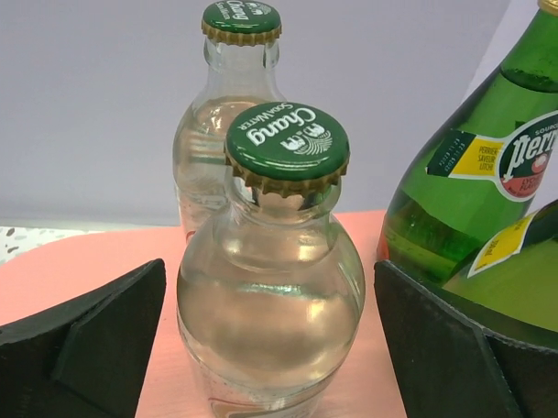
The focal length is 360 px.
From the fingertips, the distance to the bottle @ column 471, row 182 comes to 0.106 m.
